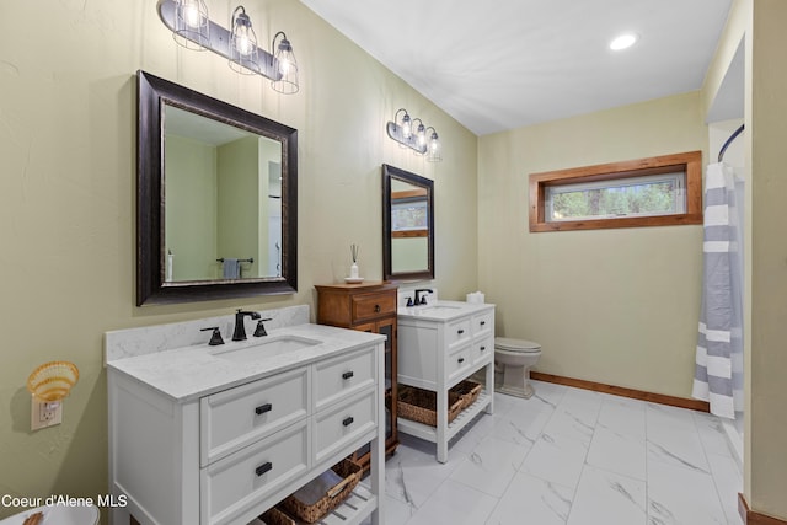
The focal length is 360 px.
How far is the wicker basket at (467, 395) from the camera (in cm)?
274.8
